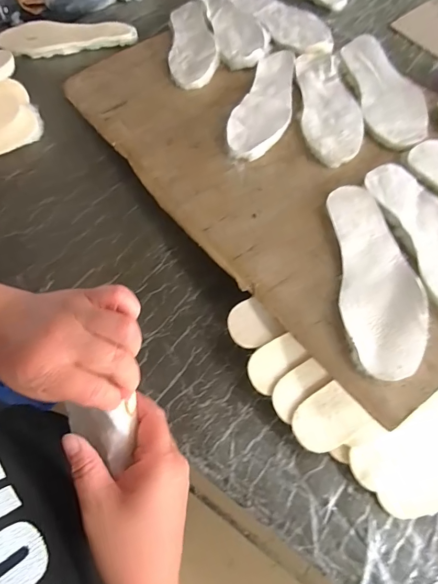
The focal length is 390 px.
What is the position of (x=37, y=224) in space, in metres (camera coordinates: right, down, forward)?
(-0.297, -0.110, 0.637)

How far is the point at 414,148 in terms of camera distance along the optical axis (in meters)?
0.585

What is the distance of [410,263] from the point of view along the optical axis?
1.625ft

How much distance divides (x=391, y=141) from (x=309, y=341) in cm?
35.1

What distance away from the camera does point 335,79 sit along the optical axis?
0.678 metres

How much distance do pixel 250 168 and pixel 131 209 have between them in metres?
0.211

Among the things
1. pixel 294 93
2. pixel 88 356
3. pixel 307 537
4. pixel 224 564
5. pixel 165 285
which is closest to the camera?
pixel 88 356

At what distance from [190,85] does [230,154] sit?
0.659ft

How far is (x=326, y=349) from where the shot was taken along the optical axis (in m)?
0.474

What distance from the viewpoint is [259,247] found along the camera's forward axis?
0.550 meters

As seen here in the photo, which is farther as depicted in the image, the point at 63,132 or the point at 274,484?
the point at 63,132

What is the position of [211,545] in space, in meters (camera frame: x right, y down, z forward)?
(-0.023, 0.713, 1.121)

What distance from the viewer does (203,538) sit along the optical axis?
1.129m

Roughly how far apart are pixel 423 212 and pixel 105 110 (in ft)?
1.884

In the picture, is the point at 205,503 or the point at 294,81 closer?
the point at 294,81

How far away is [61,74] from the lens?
2.685ft

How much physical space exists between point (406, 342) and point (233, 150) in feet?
1.275

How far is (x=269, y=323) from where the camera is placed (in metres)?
0.517

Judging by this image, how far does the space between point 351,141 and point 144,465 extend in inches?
21.47

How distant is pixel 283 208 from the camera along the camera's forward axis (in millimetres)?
574

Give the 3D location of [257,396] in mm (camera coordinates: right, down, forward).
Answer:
(51, 140, 531)

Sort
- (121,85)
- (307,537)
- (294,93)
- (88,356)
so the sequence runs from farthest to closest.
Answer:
1. (121,85)
2. (294,93)
3. (307,537)
4. (88,356)

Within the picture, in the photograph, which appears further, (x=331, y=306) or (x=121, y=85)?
(x=121, y=85)
